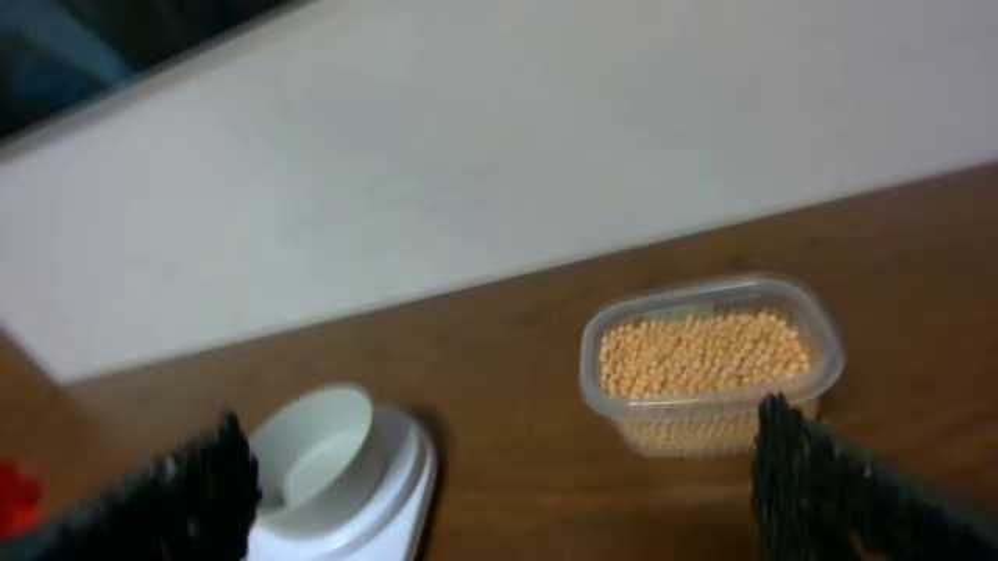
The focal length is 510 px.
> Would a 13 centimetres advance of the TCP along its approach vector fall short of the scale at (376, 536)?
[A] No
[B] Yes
B
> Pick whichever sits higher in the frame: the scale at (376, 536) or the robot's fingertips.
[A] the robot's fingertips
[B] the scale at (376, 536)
A
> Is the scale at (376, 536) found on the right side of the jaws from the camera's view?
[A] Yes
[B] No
B
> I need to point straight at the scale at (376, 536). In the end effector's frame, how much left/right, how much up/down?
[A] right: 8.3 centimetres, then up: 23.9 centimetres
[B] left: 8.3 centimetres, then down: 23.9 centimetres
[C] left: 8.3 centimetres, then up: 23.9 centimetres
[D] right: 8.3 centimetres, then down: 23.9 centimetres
B
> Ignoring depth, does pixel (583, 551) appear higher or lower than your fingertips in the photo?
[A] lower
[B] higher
A
